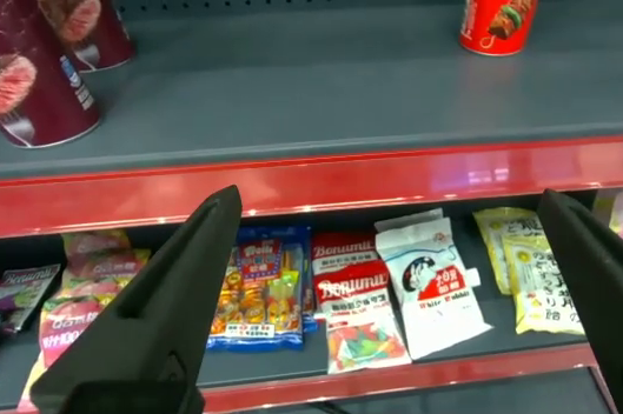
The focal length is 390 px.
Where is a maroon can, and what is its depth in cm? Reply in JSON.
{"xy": [42, 111], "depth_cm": 27.2}
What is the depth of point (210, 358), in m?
0.59
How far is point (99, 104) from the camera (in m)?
0.33
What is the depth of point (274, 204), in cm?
28.3
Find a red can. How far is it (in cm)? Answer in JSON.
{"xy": [498, 19], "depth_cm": 36.7}
